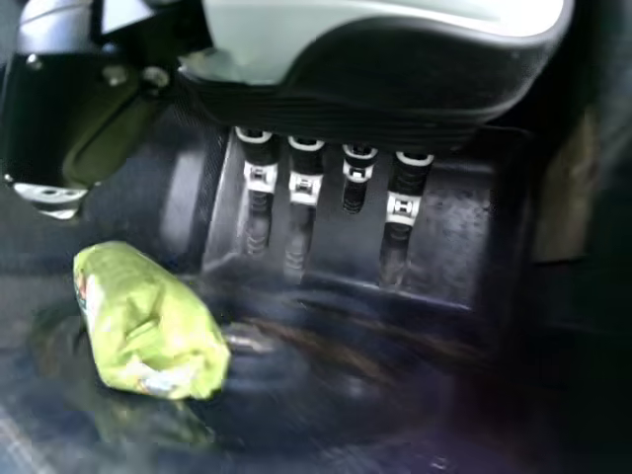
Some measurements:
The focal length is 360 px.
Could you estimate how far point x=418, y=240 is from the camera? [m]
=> The camera is 0.343 m from point x=418, y=240.
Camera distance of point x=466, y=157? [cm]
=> About 32.4 cm from the camera.
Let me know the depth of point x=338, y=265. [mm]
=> Point x=338, y=265 sits about 360 mm away.
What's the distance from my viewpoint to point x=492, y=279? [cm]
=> I'd estimate 30.4 cm.
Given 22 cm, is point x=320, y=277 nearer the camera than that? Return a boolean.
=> False
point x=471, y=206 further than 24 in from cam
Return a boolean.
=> False
